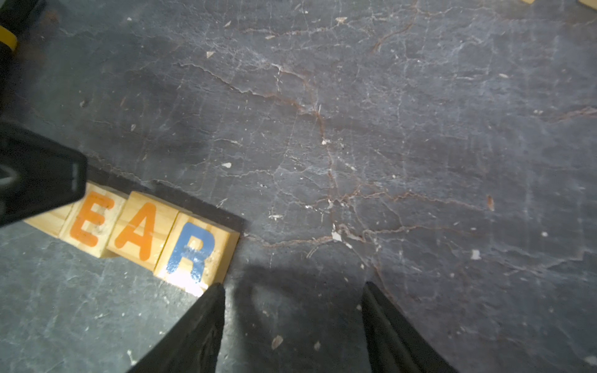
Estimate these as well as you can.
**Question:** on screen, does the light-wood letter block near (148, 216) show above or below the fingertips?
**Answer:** In the camera image, the light-wood letter block near (148, 216) is above the fingertips.

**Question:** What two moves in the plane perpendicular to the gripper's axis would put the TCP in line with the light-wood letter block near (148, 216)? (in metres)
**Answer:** The gripper should go 0.075 metres to the left and 0.025 metres up.

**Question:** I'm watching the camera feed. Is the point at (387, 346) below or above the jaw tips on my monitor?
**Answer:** In the picture, the point at (387, 346) is below the jaw tips.

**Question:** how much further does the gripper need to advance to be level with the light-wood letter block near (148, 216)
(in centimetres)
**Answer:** 2.4 centimetres along the approach axis.

